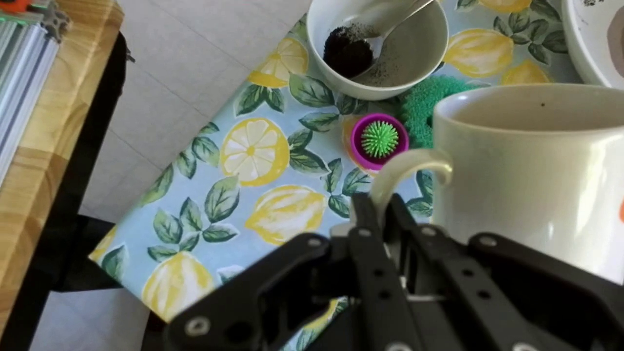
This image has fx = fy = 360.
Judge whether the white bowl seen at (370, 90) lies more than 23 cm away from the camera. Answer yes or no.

yes

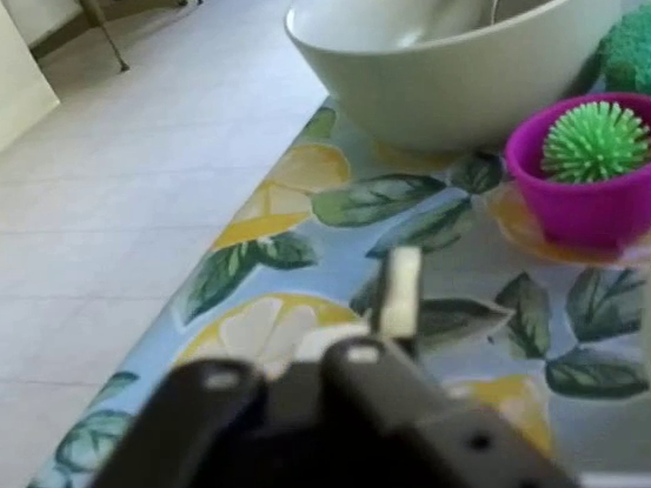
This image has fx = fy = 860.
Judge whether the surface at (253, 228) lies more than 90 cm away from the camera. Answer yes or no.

no

